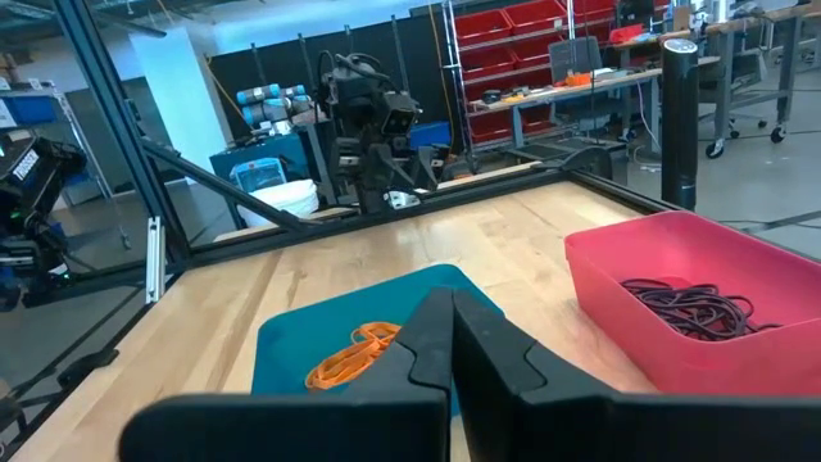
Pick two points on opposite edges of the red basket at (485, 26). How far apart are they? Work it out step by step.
Real size ≈ 44.5 cm
Edges: (457, 32), (510, 21)
Size in pixels = √((510 - 457)² + (32 - 21)²) = 54 px
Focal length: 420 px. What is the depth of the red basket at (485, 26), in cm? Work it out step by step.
Distance = focal length · real size / size in pixels = 420 · 44.5 / 54 = 346.1 cm
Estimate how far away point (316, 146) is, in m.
2.631
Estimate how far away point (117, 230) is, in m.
3.614
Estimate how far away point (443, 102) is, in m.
3.676
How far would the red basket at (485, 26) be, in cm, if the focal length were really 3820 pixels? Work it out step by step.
Distance = focal length · real size / size in pixels = 3820 · 44.5 / 54 = 3148.0 cm
